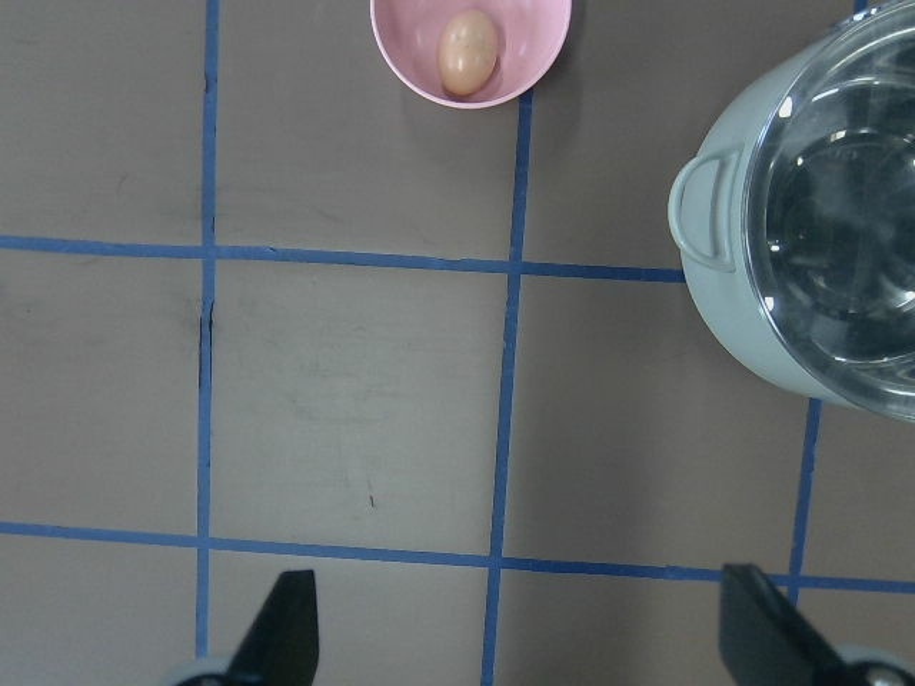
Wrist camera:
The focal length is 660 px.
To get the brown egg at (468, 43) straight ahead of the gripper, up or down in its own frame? up
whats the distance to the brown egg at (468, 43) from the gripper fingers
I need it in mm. 407
